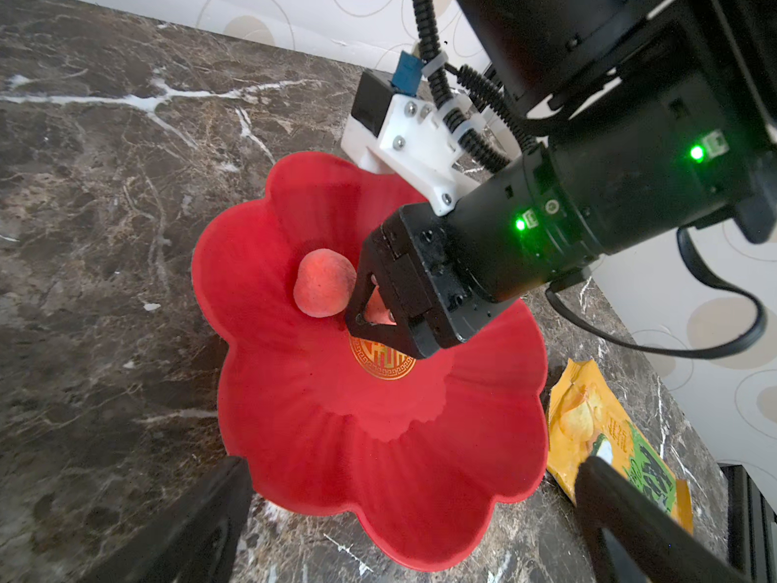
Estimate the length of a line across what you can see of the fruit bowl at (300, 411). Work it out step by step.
True span: about 21.1 cm
Opposite edges: (216, 217), (496, 505)
Span in pixels = sqrt((496 - 216)^2 + (505 - 217)^2) = 402 px
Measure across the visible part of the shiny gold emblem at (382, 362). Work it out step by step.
True span: about 4.7 cm
Opposite edges: (351, 349), (408, 373)
Span in pixels = sqrt((408 - 351)^2 + (373 - 349)^2) = 62 px
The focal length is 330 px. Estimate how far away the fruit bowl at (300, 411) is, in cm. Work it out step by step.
Depth = focal length * true span / span in pixels = 330 * 21.1 / 402 = 17.3 cm
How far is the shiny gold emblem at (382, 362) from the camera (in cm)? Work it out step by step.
Depth = focal length * true span / span in pixels = 330 * 4.7 / 62 = 25.0 cm
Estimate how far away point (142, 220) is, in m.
0.202
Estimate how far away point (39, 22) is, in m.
0.223
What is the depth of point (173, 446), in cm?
16.3
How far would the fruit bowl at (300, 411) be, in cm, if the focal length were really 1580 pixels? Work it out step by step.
Depth = focal length * true span / span in pixels = 1580 * 21.1 / 402 = 82.9 cm
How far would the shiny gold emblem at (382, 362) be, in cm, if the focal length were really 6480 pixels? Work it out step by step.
Depth = focal length * true span / span in pixels = 6480 * 4.7 / 62 = 491.2 cm
